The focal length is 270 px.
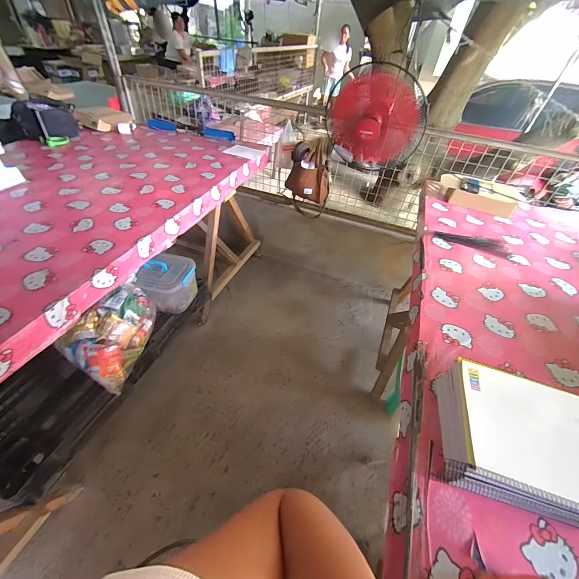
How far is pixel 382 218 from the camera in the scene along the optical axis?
5.741 feet

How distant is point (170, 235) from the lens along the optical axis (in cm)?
101.9

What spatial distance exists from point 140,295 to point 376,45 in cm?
246.6

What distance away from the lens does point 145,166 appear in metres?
1.317

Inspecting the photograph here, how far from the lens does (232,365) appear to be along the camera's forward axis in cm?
150.3

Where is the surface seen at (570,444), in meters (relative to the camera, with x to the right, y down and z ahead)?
(0.477, 0.263, 0.452)

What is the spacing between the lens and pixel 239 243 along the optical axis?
1.833 m

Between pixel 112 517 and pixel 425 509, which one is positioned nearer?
pixel 425 509

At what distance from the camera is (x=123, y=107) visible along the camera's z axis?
1792 mm

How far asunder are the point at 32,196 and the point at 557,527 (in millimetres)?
1734

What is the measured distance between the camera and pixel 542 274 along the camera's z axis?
944mm

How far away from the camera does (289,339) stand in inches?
65.39

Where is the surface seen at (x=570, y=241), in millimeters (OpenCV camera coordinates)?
(1189, -202, 1124)

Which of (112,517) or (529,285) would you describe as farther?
(112,517)

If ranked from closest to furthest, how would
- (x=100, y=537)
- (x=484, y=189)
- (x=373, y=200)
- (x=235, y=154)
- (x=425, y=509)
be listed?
(x=425, y=509) < (x=100, y=537) < (x=484, y=189) < (x=235, y=154) < (x=373, y=200)

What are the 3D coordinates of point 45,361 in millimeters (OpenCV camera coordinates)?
(-1027, 303, 1119)

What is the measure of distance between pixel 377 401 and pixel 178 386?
104.8cm

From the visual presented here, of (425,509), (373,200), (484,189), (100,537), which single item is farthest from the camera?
(373,200)

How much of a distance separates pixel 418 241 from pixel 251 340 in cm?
106.8

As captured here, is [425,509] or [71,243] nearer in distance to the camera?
[425,509]

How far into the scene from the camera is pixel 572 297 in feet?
2.870

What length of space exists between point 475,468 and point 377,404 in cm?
106.4

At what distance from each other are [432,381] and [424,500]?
0.235 m
